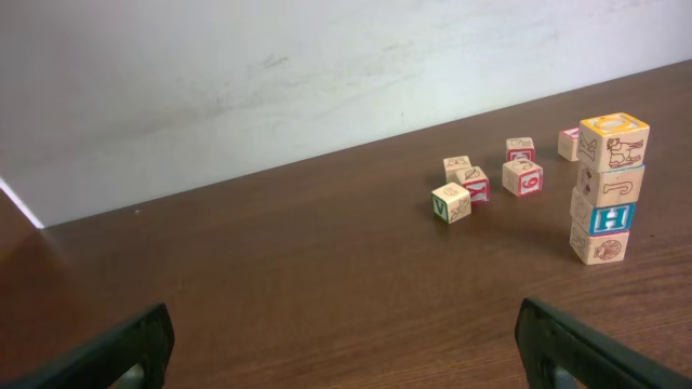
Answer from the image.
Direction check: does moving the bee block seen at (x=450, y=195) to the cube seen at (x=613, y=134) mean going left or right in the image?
Right.
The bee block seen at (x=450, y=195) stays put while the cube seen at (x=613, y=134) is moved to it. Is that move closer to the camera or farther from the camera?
Farther.
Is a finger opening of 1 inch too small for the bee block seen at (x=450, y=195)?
Yep.
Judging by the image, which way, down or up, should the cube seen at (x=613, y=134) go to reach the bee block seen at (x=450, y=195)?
Down.
